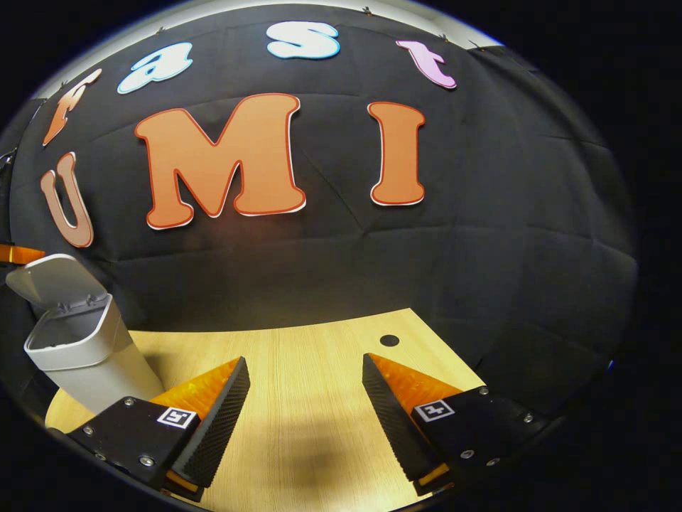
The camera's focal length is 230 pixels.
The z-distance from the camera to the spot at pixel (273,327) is 62.4 cm.
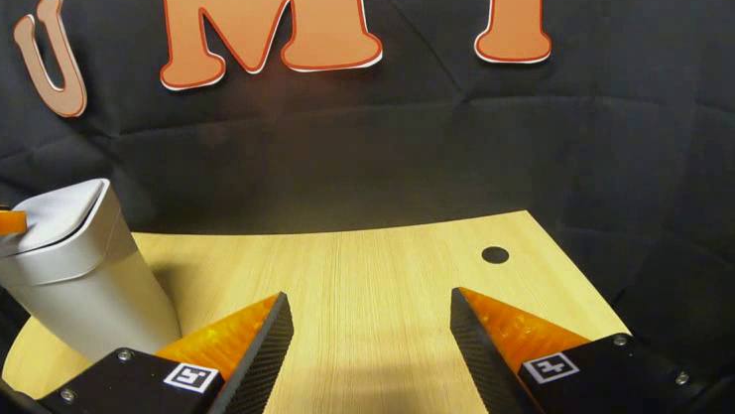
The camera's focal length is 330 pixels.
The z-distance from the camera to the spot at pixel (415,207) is 65.4 cm.
